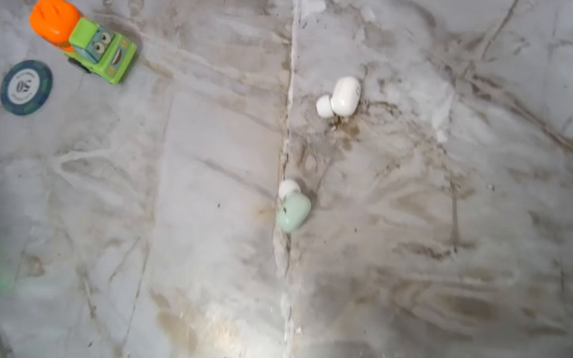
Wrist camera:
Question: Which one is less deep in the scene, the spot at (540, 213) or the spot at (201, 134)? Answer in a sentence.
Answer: Of the spot at (540, 213) and the spot at (201, 134), the camera is closer to the spot at (540, 213).

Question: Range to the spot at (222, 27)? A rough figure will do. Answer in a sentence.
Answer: The range from the camera to the spot at (222, 27) is 0.22 m.

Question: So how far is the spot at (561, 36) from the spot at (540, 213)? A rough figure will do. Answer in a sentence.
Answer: The spot at (561, 36) and the spot at (540, 213) are 0.10 m apart.

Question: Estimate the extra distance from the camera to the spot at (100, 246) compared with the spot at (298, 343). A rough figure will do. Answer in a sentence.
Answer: The front-to-back separation from the spot at (298, 343) back to the spot at (100, 246) is 0.04 m.

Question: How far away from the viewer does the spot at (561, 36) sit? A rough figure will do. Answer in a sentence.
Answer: From the lens, the spot at (561, 36) is about 0.17 m away.

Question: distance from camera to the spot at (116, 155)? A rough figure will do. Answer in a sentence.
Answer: From where the picture was taken, the spot at (116, 155) is about 0.21 m away.

